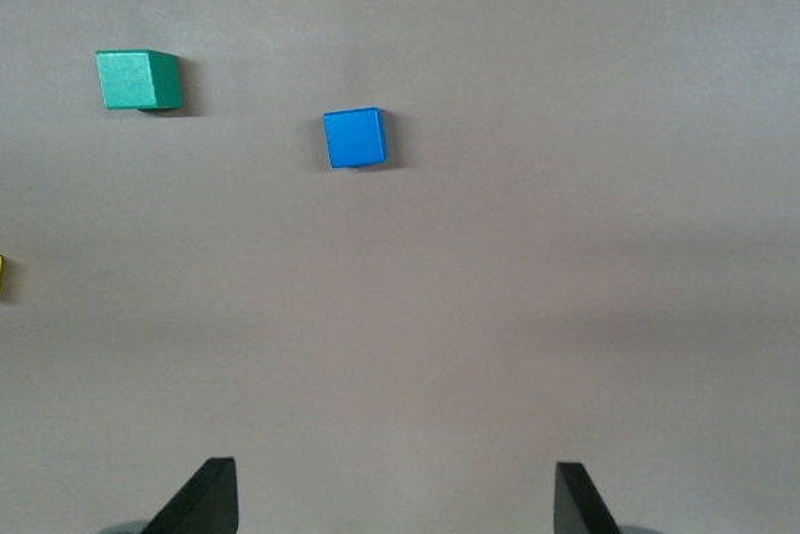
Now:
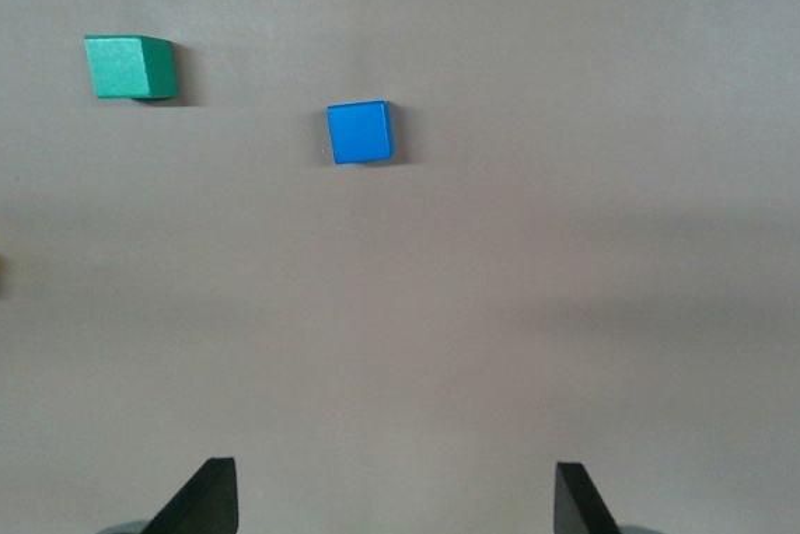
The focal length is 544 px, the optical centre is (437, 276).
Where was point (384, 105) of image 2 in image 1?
[378, 112]
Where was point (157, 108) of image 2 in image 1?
[163, 118]
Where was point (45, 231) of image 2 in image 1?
[55, 238]
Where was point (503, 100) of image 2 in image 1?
[491, 105]
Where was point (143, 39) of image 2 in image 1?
[150, 54]
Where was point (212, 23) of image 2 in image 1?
[215, 37]
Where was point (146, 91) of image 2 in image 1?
[153, 102]
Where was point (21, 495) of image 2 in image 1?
[29, 498]
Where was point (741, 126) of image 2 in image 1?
[720, 127]
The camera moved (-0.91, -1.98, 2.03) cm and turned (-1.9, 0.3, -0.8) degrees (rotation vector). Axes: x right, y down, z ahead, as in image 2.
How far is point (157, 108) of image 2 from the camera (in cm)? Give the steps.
Same point in image 1: (163, 118)
Lens distortion: small
Corrected for the turn = (163, 118) rotated by (1.9, -0.3, 0.8) degrees = (159, 94)
Disparity in y = 94 − 108 = -14 px
Pixels from centre = 94 − 276 = -182 px
Depth = (focal length × move down − pixels from centre × move ahead) / disparity = (544 × (-1.98) − (-182) × 2.03) / (-14) = (-1077.12 − (-369.46)) / (-14) = -707.66 / (-14) = 50.5 cm
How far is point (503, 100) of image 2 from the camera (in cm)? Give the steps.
Same point in image 1: (491, 105)
Lens distortion: small
Corrected for the turn = (491, 105) rotated by (1.9, -0.3, 0.8) degrees = (491, 86)
Disparity in y = 86 − 100 = -14 px
Pixels from centre = 86 − 276 = -190 px
Depth = (focal length × move down − pixels from centre × move ahead) / disparity = (544 × (-1.98) − (-190) × 2.03) / (-14) = (-1077.12 − (-385.7)) / (-14) = -691.42 / (-14) = 49.4 cm
